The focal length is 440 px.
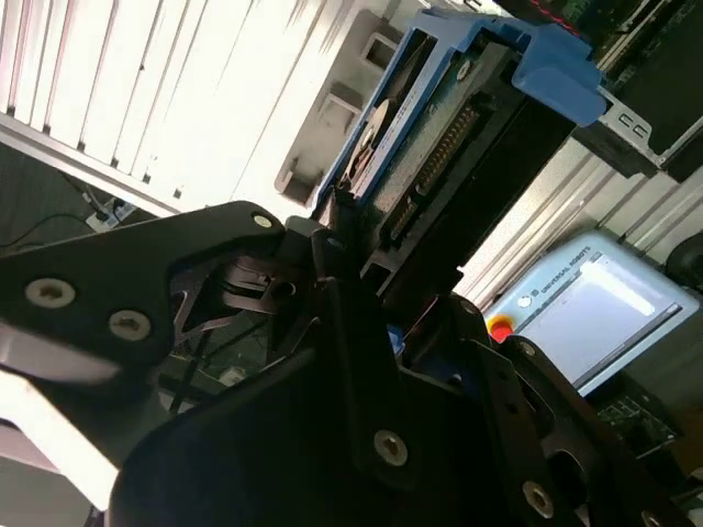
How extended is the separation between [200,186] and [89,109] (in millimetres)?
146

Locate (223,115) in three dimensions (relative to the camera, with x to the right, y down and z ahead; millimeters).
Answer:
(-143, -165, 492)

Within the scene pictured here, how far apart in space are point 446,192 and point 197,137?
0.47 metres

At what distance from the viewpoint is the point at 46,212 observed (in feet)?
4.87

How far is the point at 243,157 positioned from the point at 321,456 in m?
0.49

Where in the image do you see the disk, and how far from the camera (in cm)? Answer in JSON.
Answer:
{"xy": [439, 144], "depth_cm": 10.8}

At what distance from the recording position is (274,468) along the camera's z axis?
6.1 centimetres

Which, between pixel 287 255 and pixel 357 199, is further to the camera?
pixel 357 199

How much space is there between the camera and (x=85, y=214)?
58.34 inches

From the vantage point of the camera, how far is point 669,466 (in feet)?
6.34

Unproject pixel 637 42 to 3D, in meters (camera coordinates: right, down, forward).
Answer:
(0.282, -0.214, 0.421)

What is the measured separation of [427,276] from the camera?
119 mm

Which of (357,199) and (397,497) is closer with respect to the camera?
(397,497)

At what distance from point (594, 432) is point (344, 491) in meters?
0.07

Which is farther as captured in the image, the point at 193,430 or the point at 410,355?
the point at 410,355

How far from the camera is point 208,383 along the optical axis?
72.32 inches

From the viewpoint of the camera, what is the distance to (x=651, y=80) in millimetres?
406

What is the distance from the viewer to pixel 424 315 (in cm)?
12.7
